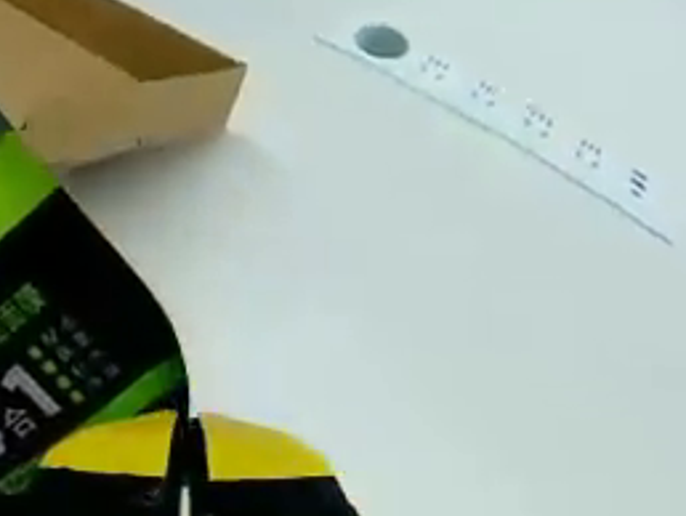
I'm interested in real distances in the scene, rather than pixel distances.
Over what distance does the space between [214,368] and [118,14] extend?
0.732ft

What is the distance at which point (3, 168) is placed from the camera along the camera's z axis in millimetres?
99

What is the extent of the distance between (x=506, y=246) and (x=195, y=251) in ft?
0.553

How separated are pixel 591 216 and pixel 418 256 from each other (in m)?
0.124

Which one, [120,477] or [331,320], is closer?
[120,477]

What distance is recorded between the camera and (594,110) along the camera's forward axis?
388mm

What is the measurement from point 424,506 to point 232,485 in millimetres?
169

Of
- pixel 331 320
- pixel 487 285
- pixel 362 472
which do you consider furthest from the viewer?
pixel 487 285

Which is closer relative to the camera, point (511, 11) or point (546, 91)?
point (546, 91)

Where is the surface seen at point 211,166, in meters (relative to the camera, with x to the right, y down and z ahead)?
(-0.073, -0.051, 0.305)

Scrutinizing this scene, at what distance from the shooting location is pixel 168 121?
0.249 m

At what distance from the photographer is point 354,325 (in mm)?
267

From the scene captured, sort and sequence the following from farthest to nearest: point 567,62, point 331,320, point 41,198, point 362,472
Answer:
point 567,62
point 331,320
point 362,472
point 41,198

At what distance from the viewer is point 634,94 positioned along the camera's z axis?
0.410 metres

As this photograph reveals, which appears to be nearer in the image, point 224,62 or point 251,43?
point 224,62

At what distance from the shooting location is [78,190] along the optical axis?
281mm

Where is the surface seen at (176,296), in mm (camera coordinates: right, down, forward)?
(-78, 19, 259)

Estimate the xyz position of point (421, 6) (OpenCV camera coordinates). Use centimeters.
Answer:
(7.3, -20.0, 42.8)

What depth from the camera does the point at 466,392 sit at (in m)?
0.257

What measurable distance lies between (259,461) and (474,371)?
19.1 centimetres

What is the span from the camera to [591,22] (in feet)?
1.524

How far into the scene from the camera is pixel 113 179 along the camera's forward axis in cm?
28.9
